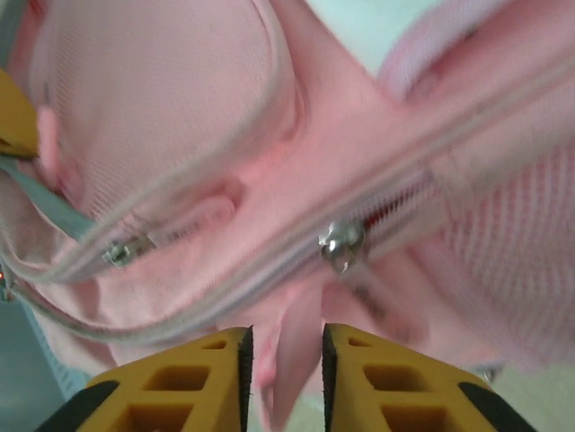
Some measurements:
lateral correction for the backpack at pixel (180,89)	Left.
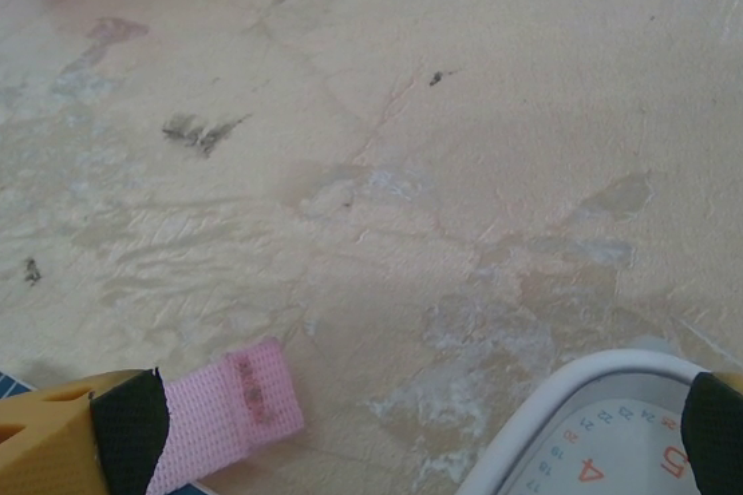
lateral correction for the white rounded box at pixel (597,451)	Right.
